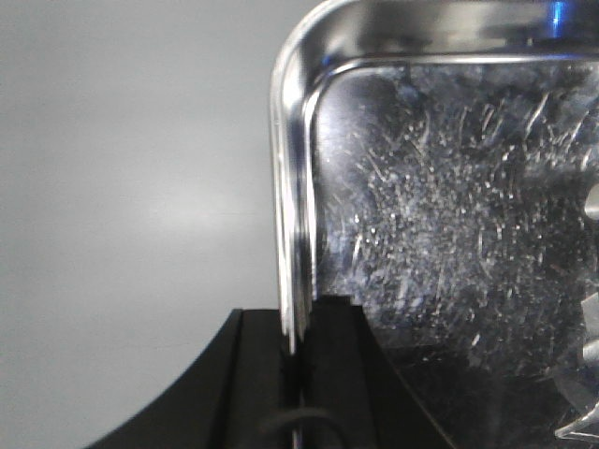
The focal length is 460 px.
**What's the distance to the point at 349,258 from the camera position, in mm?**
144

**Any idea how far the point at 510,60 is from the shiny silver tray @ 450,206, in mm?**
52

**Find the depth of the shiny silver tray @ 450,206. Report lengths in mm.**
140

